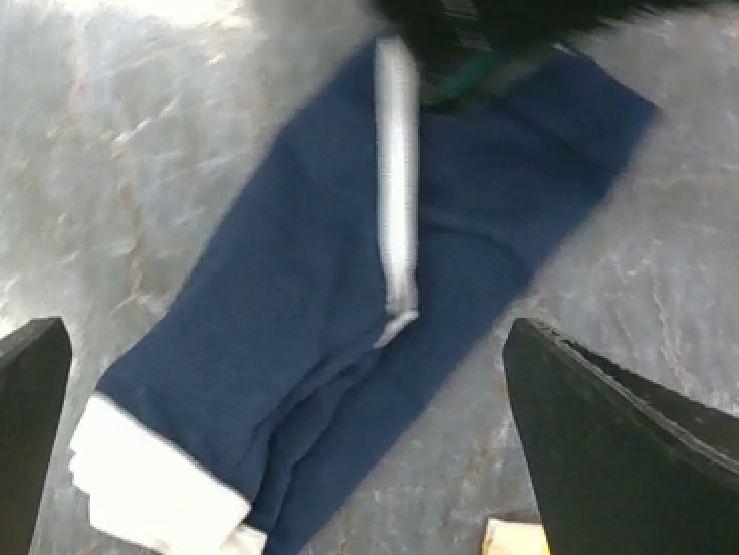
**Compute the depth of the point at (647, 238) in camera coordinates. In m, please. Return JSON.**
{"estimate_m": 0.294}

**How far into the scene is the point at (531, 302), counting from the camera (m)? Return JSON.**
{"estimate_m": 0.285}

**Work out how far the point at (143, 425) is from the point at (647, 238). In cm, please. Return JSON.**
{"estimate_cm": 18.8}

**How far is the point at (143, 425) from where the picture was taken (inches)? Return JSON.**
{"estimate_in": 9.2}

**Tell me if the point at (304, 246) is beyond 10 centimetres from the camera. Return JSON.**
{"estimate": true}

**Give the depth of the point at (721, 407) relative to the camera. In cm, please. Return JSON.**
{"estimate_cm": 30.5}

